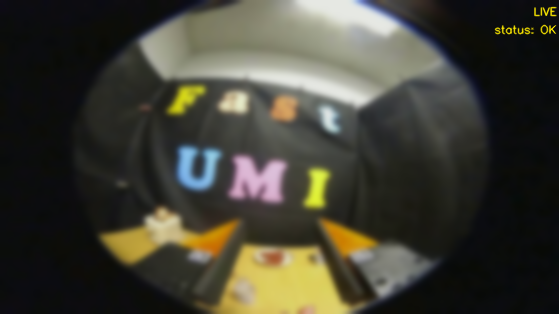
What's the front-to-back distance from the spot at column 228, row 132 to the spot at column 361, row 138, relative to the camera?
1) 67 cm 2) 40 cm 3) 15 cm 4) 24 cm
3
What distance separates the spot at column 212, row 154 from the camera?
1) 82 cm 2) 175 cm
1
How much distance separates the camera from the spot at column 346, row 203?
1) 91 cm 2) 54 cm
1
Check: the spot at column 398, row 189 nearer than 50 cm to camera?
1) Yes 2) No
2
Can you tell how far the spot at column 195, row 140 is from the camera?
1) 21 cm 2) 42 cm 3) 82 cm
3
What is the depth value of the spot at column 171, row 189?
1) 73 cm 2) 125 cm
1
